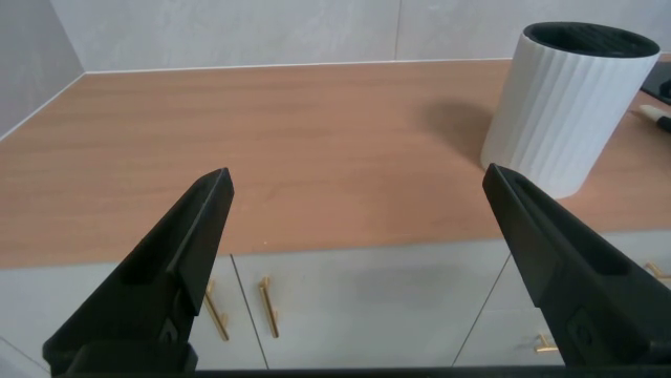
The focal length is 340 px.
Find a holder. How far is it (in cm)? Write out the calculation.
Position in the image: (567, 105)
Edge pixels: (509, 76), (617, 125)
Apparent size = √((617 − 509)² + (125 − 76)²) = 119 px
True size ≈ 14.1 cm
Distance = focal length × true size / apparent size = 340 × 14.1 / 119 = 40.3 cm
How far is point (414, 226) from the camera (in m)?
0.444
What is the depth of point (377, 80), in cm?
80.8
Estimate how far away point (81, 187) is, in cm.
49.8
